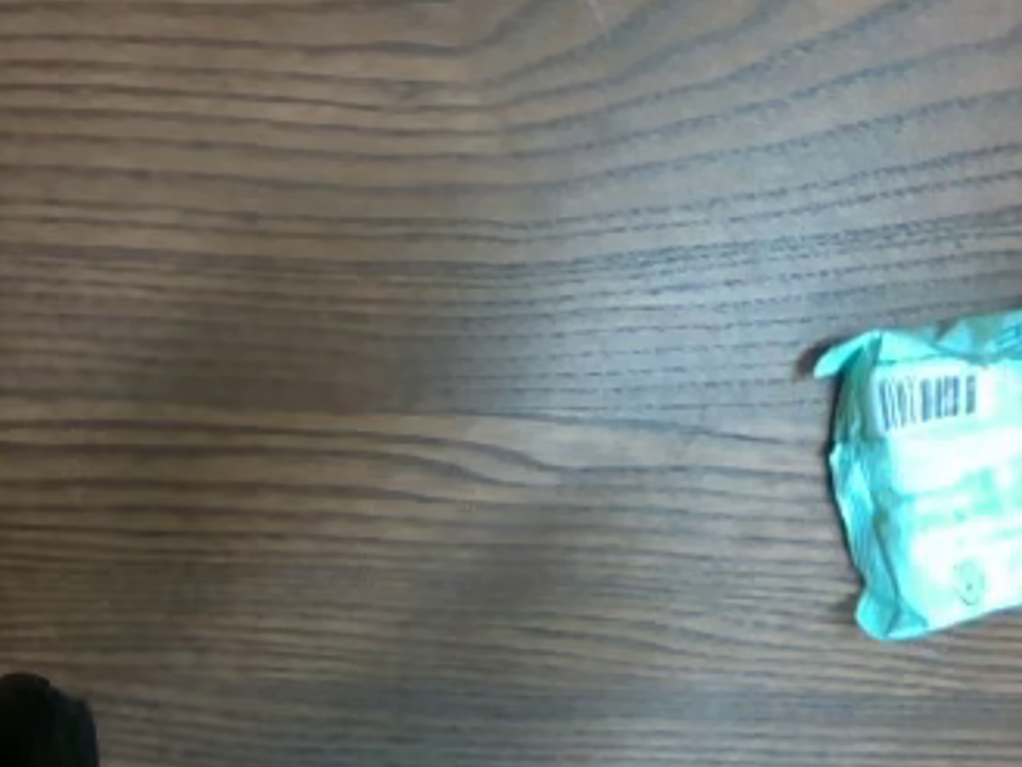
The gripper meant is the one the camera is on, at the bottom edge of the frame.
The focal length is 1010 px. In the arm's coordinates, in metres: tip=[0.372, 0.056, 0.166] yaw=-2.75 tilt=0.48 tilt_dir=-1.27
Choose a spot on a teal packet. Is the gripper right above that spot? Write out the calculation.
Teal packet: at (1014, 476)
Spot straight below the gripper: (523, 526)
Gap right in the picture ≈ 0.120 m
Gap up in the picture ≈ 0.015 m
Picture right, in the arm's axes = (cos(yaw), sin(yaw)) = (cos(-2.75), sin(-2.75)) = (-0.924, -0.382)
Picture up, in the arm's axes = (-sin(yaw), cos(yaw)) = (0.382, -0.924)
Move = gap right * picture right + gap up * picture up = 0.120 * (-0.924, -0.382) + 0.015 * (0.382, -0.924) = (-0.105, -0.060) m
New position = tip + move = (0.372, 0.056) + (-0.105, -0.060) = (0.267, -0.004) m
Length of the move = sqrt((-0.105)^2 + (-0.060)^2) = 0.121 m
Lined up (within 0.02 m)? 0.121 >= 0.02, so no
